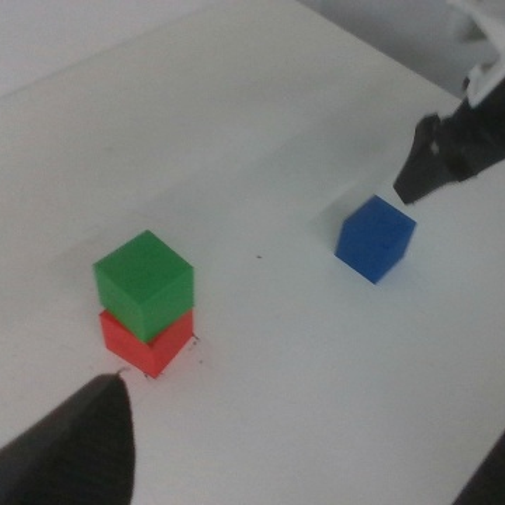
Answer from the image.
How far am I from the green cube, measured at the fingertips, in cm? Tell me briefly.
The distance separating the green cube from the fingertips is 33.7cm.

